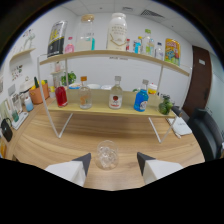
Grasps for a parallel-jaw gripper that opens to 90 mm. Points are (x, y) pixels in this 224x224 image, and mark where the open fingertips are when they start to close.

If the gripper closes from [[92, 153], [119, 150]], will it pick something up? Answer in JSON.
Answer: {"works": true}

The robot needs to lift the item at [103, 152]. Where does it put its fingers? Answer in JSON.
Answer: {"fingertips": [[92, 156], [120, 158]]}

